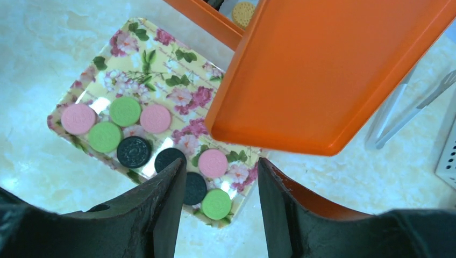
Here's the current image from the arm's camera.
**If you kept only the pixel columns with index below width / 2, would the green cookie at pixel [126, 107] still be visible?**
Yes.

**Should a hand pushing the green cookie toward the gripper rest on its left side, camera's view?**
Yes.

